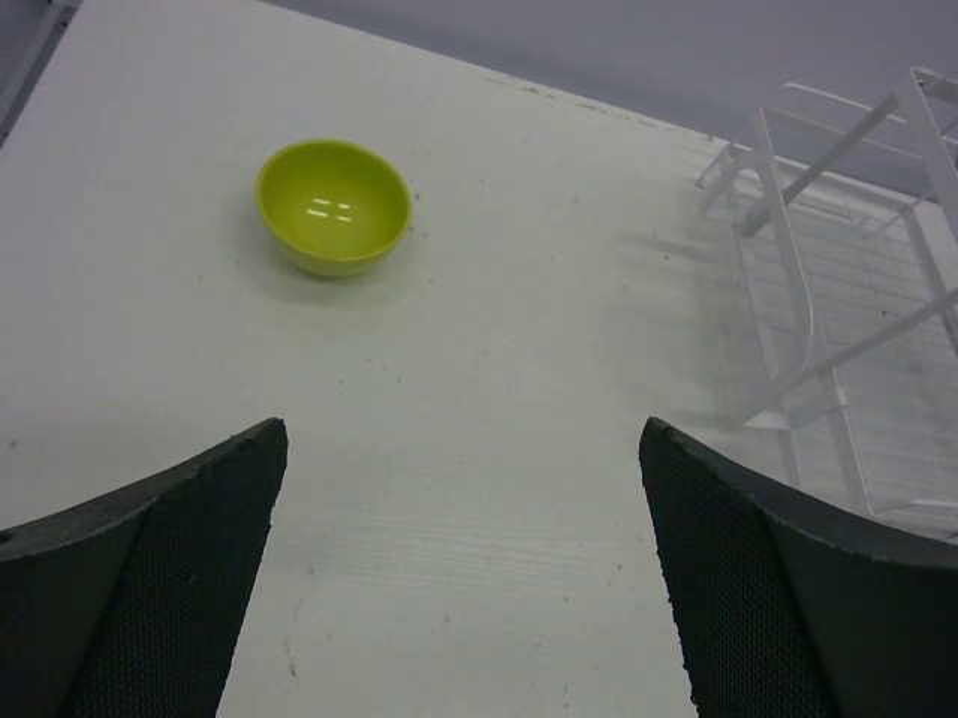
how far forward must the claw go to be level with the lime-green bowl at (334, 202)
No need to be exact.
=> 13 in
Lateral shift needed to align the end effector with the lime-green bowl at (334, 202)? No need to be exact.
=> 4 in to the left
